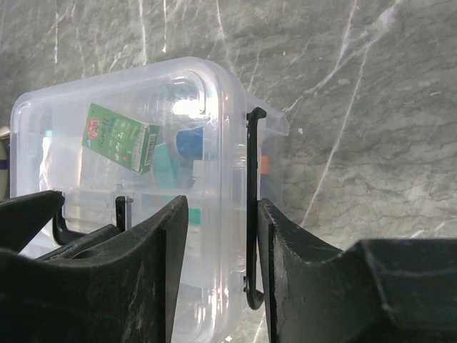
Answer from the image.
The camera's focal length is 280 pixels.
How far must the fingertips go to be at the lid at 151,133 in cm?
6.6
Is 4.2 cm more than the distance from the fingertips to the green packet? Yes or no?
no
